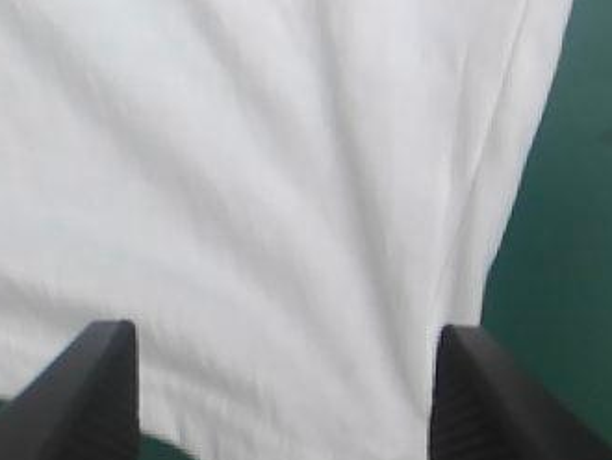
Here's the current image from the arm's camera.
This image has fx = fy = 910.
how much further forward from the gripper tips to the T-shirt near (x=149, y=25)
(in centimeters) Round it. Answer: 13 centimeters more.
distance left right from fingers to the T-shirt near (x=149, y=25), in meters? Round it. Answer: My estimate is 0.03 meters left.
